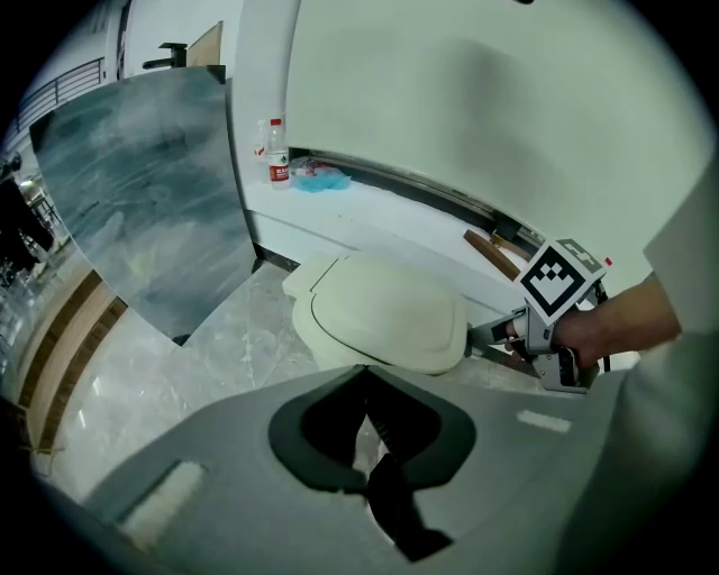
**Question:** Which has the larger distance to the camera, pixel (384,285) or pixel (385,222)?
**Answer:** Pixel (385,222) is farther.

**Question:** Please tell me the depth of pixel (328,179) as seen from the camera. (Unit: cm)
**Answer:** 54.3 centimeters, roughly.

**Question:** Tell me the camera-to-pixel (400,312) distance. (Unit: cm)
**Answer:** Maybe 24.2 centimeters.

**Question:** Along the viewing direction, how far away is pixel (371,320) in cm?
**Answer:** Somewhere near 22.7 centimeters.

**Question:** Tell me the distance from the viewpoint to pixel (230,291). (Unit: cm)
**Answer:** Close to 64.6 centimeters.

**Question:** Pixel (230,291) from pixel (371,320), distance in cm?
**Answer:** Around 72.4 centimeters, point to point.

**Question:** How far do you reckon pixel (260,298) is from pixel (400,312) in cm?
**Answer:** Roughly 64.7 centimeters.

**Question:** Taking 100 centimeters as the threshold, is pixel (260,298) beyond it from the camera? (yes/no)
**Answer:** no

